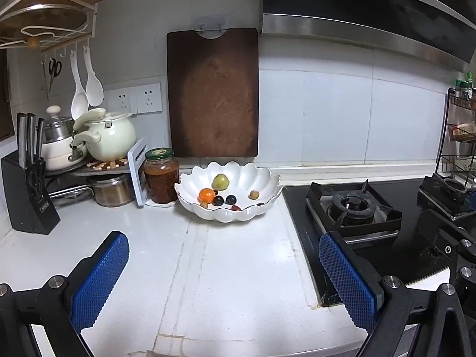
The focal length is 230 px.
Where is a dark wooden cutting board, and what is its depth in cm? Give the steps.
Pixel: (212, 76)
Edge pixels: (168, 93), (258, 92)
Apparent size = √((258 - 168)² + (93 - 92)²) = 90 px
Real size ≈ 26.6 cm
Depth = focal length × real size / apparent size = 230 × 26.6 / 90 = 68.0 cm
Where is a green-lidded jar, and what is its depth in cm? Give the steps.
Pixel: (160, 168)
Edge pixels: (145, 175), (179, 175)
Apparent size = 179 - 145 = 34 px
Real size ≈ 9.4 cm
Depth = focal length × real size / apparent size = 230 × 9.4 / 34 = 63.6 cm
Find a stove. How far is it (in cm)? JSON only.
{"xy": [387, 237], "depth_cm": 42.5}
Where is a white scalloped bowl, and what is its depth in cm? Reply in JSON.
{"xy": [246, 178], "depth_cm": 71.9}
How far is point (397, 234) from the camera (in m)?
0.427
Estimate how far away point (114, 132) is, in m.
0.586
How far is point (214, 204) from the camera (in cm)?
61.2
